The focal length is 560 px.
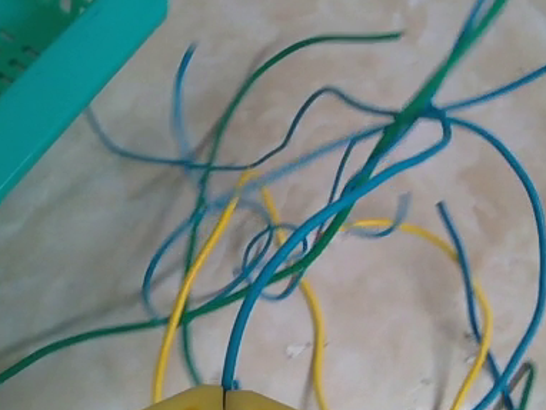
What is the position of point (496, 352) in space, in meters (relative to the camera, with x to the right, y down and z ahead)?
(0.097, 0.064, 0.252)

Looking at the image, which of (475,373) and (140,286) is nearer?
(140,286)

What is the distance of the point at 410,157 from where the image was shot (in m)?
0.270

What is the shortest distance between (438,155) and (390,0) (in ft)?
0.302

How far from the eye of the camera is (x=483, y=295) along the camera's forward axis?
0.856ft

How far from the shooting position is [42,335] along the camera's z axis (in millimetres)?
206

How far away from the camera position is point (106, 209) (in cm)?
23.0

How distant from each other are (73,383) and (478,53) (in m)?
0.260

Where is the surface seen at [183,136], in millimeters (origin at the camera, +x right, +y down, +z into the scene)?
(-40, -31, 251)

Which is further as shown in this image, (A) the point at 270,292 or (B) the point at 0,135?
(A) the point at 270,292

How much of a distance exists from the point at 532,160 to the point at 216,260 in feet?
0.564

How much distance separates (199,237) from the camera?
23.6 cm

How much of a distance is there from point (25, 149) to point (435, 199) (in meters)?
0.200

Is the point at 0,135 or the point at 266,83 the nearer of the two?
the point at 0,135

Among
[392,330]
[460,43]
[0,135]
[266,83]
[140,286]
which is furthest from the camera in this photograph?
[460,43]

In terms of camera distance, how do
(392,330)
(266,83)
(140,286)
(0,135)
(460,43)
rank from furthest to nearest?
1. (460,43)
2. (266,83)
3. (392,330)
4. (140,286)
5. (0,135)

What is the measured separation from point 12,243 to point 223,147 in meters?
0.099

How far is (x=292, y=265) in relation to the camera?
23.9 cm

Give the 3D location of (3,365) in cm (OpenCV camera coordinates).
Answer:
(-10.0, 5.9, 19.9)

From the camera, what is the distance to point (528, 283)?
26.9cm

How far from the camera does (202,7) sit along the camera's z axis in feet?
0.913

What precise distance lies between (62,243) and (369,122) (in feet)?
0.506

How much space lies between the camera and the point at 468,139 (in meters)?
0.290
